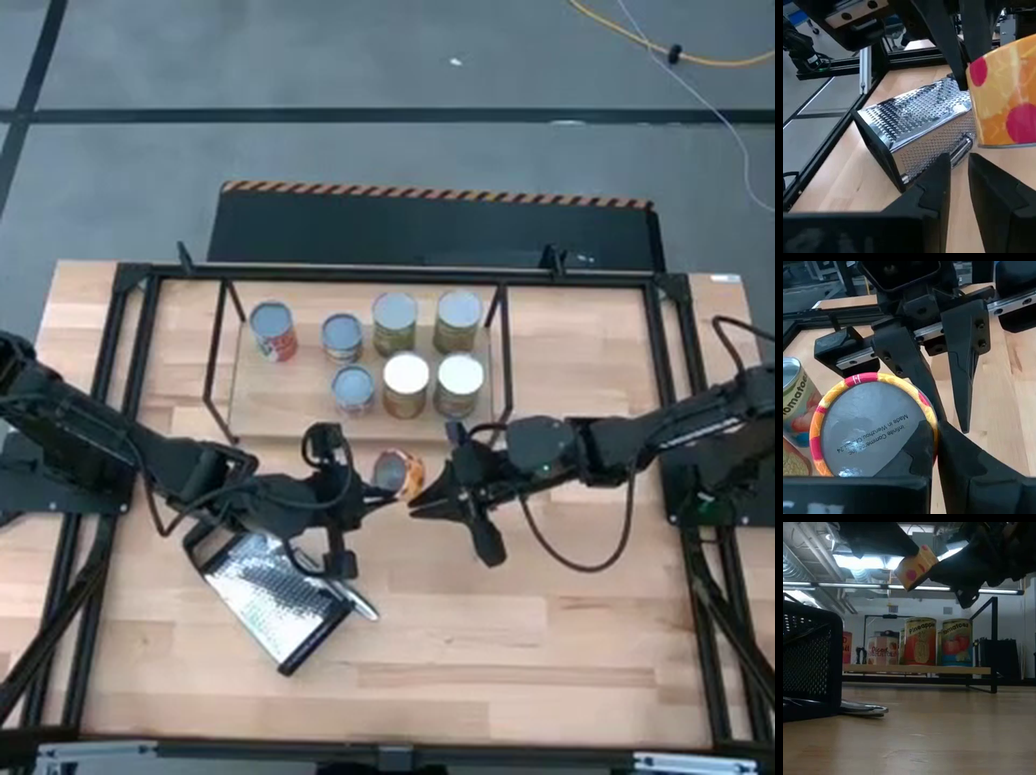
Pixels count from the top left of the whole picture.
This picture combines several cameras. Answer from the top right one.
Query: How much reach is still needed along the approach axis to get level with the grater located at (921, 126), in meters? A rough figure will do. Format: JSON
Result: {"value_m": 0.17}
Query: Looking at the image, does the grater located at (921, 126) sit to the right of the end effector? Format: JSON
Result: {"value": false}
